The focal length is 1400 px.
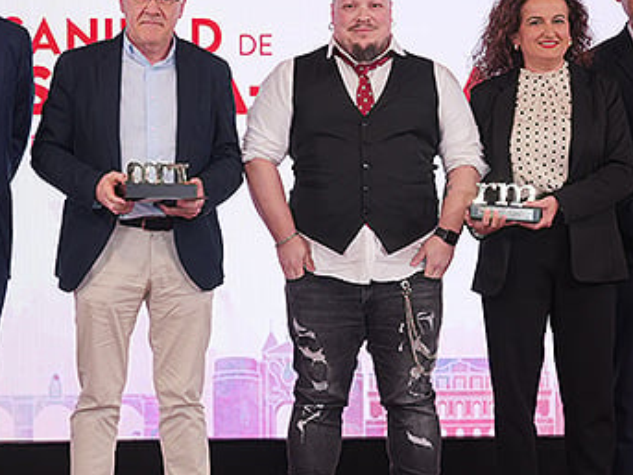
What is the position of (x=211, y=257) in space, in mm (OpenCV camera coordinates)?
(-290, 56, 3862)

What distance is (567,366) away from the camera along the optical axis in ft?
13.1

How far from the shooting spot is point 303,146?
3.95 metres

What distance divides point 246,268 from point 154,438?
706mm

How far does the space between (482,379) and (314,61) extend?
1.68 meters

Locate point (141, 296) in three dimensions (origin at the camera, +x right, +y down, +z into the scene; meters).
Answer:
(-0.48, 0.16, 3.87)

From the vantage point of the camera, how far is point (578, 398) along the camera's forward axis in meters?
3.97

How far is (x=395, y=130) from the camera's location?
12.9 feet

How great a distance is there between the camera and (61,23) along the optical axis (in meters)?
5.06

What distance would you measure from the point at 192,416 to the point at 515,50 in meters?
1.40

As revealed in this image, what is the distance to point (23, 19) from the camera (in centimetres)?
505

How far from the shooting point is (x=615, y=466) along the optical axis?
4.15 meters

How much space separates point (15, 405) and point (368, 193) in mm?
1849

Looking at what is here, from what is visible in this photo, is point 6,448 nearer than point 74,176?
No

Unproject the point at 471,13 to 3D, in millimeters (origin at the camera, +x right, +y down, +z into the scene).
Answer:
(570, -822, 5198)

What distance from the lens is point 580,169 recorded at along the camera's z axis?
3.95m

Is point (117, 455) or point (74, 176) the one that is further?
point (117, 455)

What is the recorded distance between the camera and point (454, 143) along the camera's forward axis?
13.0ft

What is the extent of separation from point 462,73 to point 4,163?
2036mm

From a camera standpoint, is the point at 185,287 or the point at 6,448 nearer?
the point at 185,287

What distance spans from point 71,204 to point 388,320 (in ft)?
3.08
